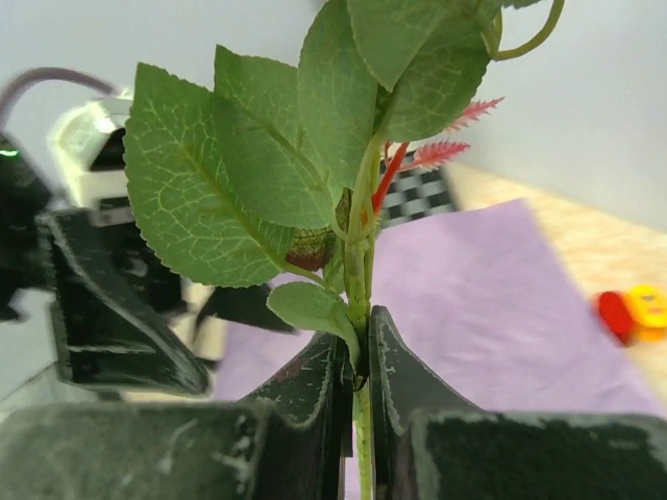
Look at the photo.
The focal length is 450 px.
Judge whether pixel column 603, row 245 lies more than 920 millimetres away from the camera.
no
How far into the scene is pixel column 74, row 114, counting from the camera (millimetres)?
276 millimetres from the camera.
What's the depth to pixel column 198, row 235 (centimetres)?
Pixel column 198, row 235 sits about 10.0 centimetres away.
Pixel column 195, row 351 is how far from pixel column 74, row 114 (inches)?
About 20.7 inches apart.
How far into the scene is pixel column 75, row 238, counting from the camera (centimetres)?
The depth is 24.5 centimetres.
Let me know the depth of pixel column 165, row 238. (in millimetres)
Roughly 99 millimetres from the viewpoint.
